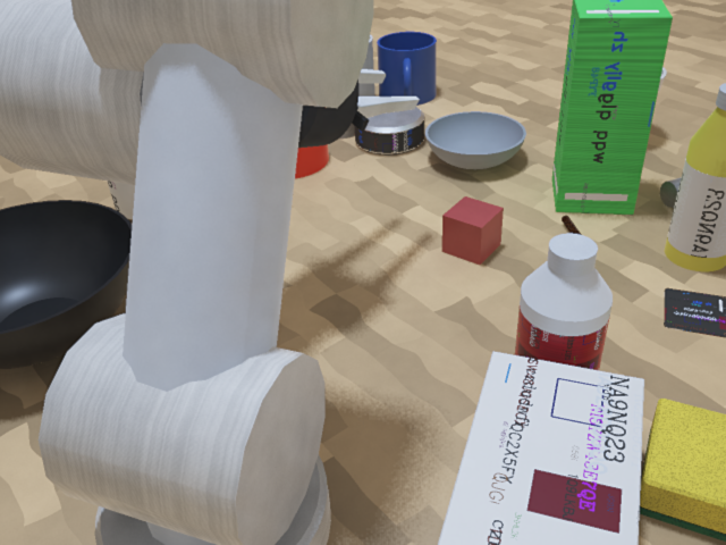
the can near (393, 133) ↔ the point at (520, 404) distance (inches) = 18
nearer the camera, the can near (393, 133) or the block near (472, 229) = block
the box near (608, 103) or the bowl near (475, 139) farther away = bowl
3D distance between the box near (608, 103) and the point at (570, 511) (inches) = 16
